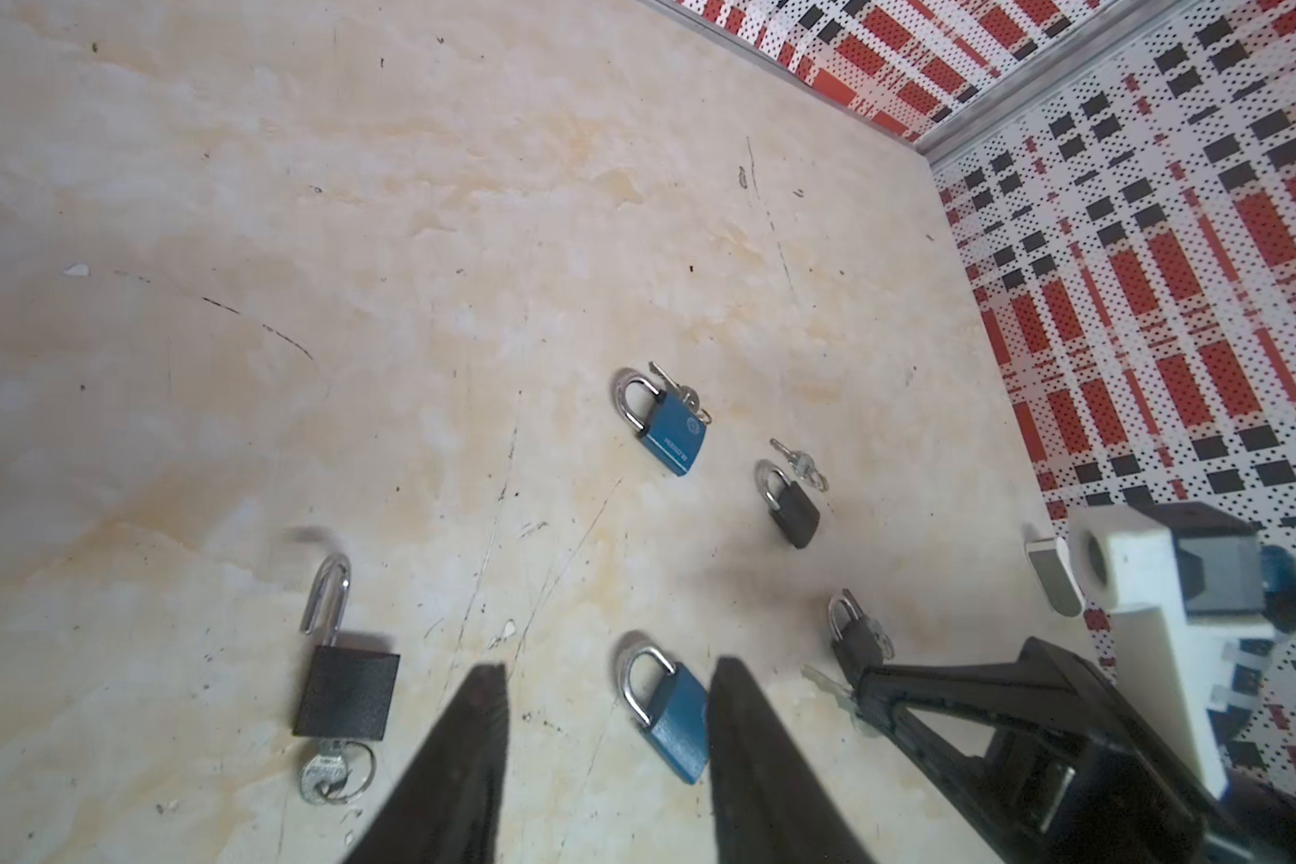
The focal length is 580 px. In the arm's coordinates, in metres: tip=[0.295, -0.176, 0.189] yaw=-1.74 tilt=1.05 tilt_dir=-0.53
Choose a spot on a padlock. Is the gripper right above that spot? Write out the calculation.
Padlock: at (672, 717)
Going straight down, the gripper lands at: (373, 699)
Error right in the image: about 0.142 m
Error up in the image: about -0.009 m
Image right, in the arm's axes = (cos(yaw), sin(yaw)) = (cos(-1.74), sin(-1.74)) = (-0.168, -0.986)
Image up, in the arm's axes = (-sin(yaw), cos(yaw)) = (0.986, -0.168)
Move = error right * image right + error up * image up = 0.142 * (-0.168, -0.986) + (-0.009) * (0.986, -0.168) = (-0.033, -0.138) m
Goal = tip + move = (0.295, -0.176) + (-0.033, -0.138) = (0.262, -0.314) m
Distance to move = sqrt((-0.033)^2 + (-0.138)^2) = 0.142 m
Lined up (within 0.02 m)? 0.142 >= 0.02, so no
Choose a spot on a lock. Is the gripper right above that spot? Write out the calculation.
Lock: at (792, 506)
Going straight down, the gripper lands at: (373, 699)
Error right in the image: about 0.250 m
Error up in the image: about 0.103 m
Image right, in the arm's axes = (cos(yaw), sin(yaw)) = (cos(-1.74), sin(-1.74)) = (-0.168, -0.986)
Image up, in the arm's axes = (-sin(yaw), cos(yaw)) = (0.986, -0.168)
Move = error right * image right + error up * image up = 0.250 * (-0.168, -0.986) + 0.103 * (0.986, -0.168) = (0.060, -0.264) m
Goal = tip + move = (0.295, -0.176) + (0.060, -0.264) = (0.355, -0.440) m
Distance to move = sqrt(0.060^2 + (-0.264)^2) = 0.271 m
Lined up (within 0.02 m)? 0.271 >= 0.02, so no
